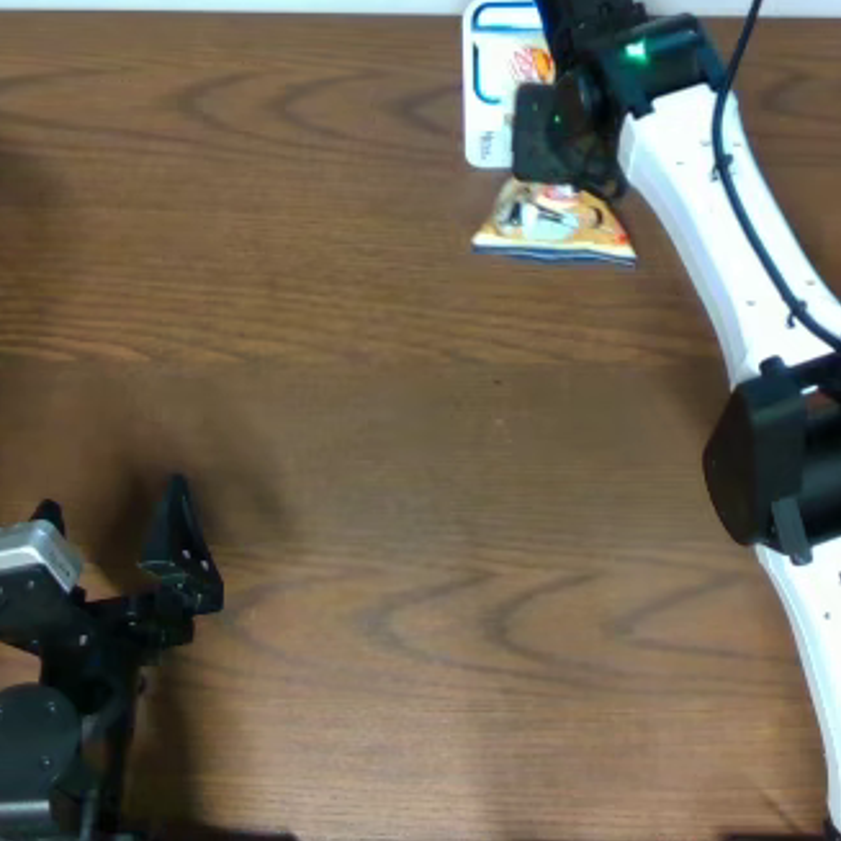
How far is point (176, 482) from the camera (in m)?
0.730
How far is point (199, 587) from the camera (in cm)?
70.0
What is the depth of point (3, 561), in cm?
71.9
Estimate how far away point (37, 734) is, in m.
0.587
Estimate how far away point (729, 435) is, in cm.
64.2
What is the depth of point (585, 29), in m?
0.732
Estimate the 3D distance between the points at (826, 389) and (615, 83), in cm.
21.0
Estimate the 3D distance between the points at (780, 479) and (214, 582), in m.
0.341
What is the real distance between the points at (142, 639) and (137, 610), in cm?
5.2
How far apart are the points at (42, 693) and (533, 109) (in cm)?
52.3
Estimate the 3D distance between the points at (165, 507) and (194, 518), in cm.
2.9
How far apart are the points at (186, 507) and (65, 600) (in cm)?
9.2
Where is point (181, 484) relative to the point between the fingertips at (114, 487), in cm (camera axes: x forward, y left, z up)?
-2.0, -4.8, 0.3
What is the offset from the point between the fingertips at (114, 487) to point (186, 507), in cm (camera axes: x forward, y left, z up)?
-1.8, -5.0, -1.2
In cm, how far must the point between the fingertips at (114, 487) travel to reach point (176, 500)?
5.9
